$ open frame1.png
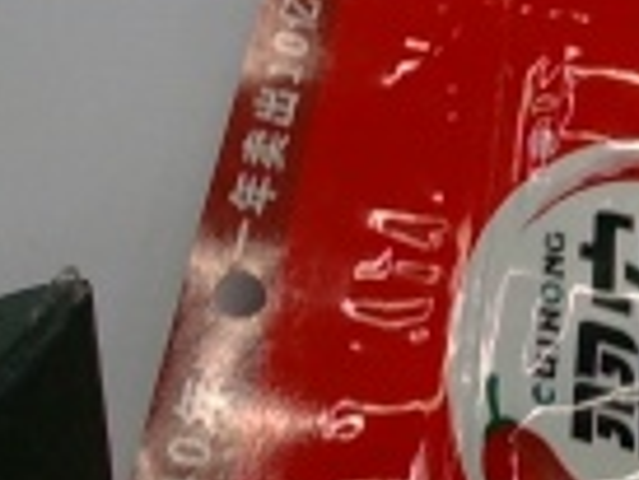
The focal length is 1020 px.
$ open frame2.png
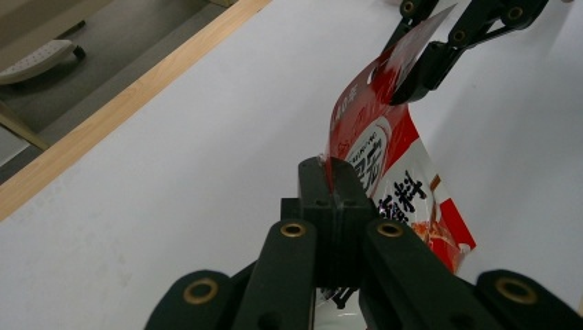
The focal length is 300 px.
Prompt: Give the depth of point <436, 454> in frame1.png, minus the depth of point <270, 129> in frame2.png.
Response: -0.206 m

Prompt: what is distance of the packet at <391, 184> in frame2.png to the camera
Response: 0.200 m

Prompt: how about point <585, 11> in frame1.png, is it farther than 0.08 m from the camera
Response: yep

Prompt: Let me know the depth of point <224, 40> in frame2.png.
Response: 0.465 m

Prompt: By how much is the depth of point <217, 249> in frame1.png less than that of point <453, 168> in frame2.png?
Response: 0.128 m

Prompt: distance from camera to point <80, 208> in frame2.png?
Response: 0.336 m

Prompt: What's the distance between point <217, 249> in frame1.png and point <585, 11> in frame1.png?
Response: 0.085 m

